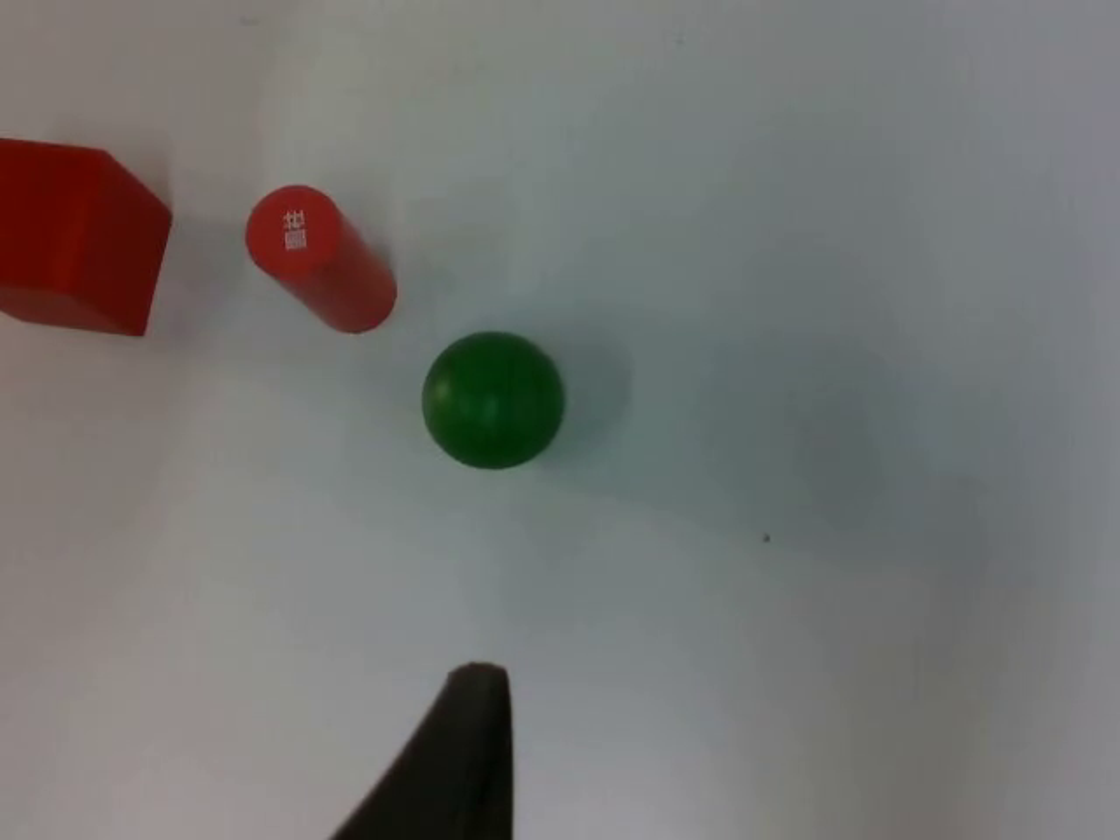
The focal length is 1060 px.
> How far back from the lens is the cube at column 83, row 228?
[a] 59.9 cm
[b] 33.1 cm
b
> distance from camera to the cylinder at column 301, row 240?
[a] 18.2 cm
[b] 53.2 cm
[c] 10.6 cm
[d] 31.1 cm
d
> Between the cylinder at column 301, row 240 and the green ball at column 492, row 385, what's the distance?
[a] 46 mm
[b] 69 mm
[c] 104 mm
b
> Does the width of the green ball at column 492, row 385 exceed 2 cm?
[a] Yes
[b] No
a
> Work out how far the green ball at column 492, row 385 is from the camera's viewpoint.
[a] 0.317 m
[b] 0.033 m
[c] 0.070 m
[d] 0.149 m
a
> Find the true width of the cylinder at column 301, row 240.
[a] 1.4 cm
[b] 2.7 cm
b
